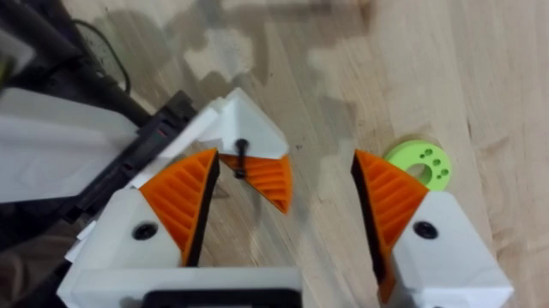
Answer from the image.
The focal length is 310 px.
<question>Can you tell if the black screw located at column 243, row 159 is more than 370 mm away from the camera? Yes or no?</question>
<answer>No.</answer>
<question>What distance separates the white block located at column 244, row 124 from the camera?</question>
<answer>Roughly 204 mm.</answer>
<question>how about the spot at column 352, row 103, is it farther than 800 mm from the camera
Yes or no?</question>
<answer>No.</answer>
<question>Which one's nearer, the spot at column 149, row 125 or the spot at column 184, row 227?</question>
<answer>The spot at column 184, row 227.</answer>
<question>How much distance separates the camera from the spot at column 455, row 146?</question>
<answer>Roughly 408 mm.</answer>
<question>camera to the spot at column 120, row 56 distance pls</question>
<answer>Roughly 350 mm.</answer>
<question>what is distance of the spot at column 113, row 159 to the camera</question>
<answer>Roughly 188 mm.</answer>
